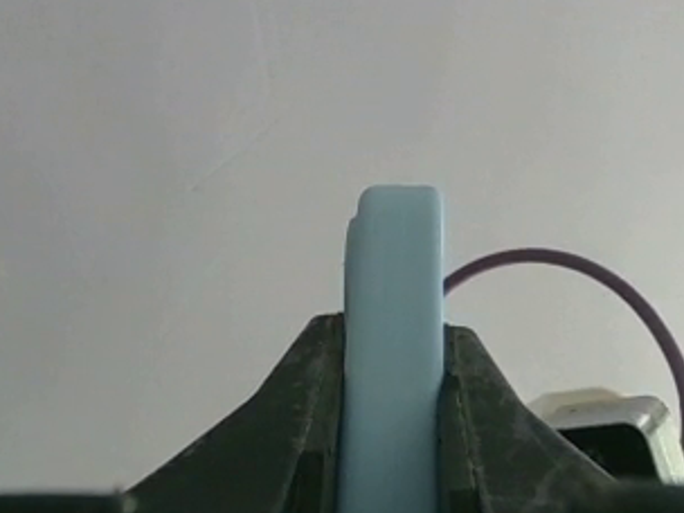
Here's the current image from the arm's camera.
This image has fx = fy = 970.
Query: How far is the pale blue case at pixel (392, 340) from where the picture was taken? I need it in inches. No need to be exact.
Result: 5 in
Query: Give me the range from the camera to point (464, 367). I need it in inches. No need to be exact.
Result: 4 in
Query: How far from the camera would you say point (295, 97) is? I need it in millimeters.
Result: 840 mm
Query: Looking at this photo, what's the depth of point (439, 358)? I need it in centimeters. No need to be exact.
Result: 11 cm
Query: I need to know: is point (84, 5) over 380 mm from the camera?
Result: yes
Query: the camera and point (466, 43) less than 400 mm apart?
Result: no
